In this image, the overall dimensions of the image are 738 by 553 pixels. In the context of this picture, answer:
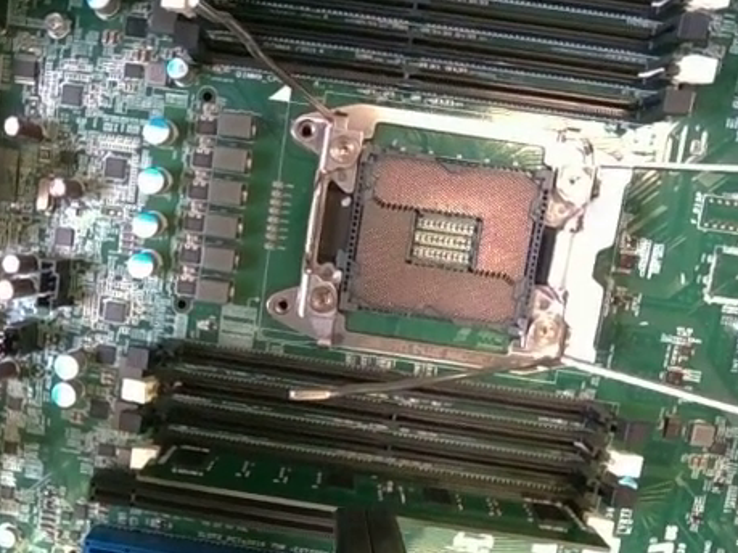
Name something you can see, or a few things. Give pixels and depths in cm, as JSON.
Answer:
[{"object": "ram", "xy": [410, 489], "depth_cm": 20.0}, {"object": "CPU socket", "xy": [441, 230], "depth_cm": 20.3}]

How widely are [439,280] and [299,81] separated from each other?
0.251ft

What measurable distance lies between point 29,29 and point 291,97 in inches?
3.42

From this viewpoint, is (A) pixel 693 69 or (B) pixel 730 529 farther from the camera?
(B) pixel 730 529

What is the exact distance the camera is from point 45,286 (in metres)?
0.190

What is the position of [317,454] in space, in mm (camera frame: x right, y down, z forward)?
(-17, 58, 205)

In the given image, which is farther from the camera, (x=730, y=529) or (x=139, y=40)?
(x=730, y=529)

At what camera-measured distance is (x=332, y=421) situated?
0.206m

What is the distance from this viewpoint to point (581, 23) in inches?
7.73

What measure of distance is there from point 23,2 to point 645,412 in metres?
0.239

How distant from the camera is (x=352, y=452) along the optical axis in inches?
8.10

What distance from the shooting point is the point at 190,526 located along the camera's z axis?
20.9cm

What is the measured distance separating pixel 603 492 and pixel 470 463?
0.041 meters

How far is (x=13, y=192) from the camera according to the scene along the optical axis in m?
0.196

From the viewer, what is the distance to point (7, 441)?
0.203 meters

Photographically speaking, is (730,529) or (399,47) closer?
(399,47)

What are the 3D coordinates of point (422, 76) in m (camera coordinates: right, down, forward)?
(0.016, -0.061, 0.195)

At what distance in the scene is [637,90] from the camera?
200 millimetres
